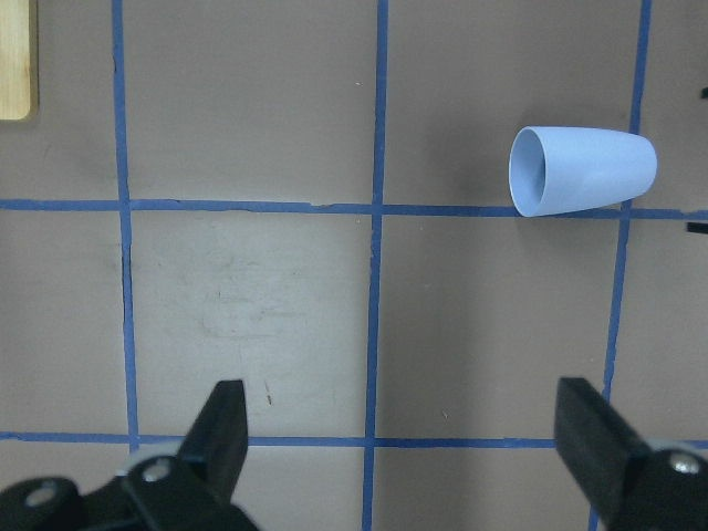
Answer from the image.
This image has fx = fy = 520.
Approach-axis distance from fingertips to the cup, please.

28.2 centimetres

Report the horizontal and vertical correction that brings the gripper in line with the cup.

right 14.6 centimetres / up 6.0 centimetres

